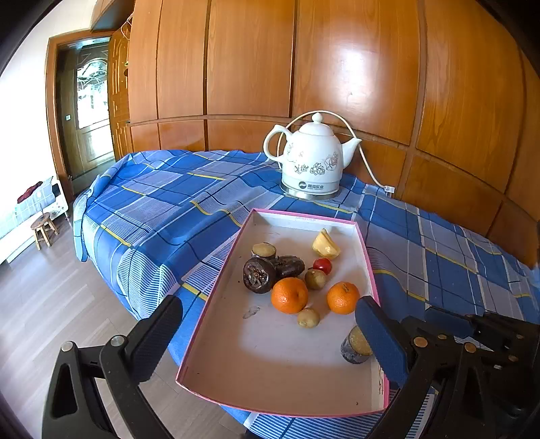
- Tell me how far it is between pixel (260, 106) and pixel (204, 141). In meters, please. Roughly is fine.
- 0.32 metres
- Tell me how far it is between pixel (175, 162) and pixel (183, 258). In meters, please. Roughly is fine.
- 0.56 metres
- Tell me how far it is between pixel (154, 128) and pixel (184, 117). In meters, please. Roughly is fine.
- 0.28 metres
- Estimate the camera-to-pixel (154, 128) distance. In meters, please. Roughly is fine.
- 0.91 metres
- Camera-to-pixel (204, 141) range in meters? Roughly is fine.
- 0.81 metres
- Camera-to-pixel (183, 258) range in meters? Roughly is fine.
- 0.28 metres
